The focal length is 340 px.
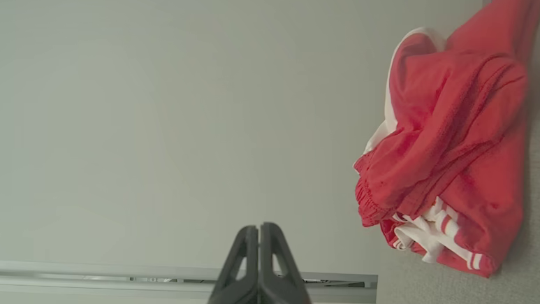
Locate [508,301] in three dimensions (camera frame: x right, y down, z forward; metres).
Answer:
(0.171, 0.106, 0.236)

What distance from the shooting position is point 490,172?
26.3 centimetres

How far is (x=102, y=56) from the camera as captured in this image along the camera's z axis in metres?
0.695

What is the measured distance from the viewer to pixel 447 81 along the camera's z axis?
0.284m

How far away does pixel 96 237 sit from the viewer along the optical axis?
0.692 metres

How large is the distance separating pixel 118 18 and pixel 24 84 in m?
0.232

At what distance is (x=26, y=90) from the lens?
69.2 cm

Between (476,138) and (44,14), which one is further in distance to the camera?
(44,14)

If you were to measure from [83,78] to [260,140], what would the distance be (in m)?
0.372

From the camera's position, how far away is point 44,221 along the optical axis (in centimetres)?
69.1

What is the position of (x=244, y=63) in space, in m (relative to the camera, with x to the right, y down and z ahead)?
(-0.049, -0.169, 0.702)

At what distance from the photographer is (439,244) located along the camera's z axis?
0.966 ft

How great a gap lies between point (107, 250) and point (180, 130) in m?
0.298

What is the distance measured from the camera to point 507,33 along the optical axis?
27.4 cm

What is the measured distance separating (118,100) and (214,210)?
0.949 ft

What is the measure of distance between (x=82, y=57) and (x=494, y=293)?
0.755 meters

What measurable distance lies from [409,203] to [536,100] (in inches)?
4.62

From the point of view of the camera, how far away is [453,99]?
26.6 centimetres

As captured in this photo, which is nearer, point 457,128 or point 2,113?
point 457,128

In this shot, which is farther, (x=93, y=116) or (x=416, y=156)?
(x=93, y=116)

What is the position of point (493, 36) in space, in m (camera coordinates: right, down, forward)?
(0.173, -0.088, 0.284)
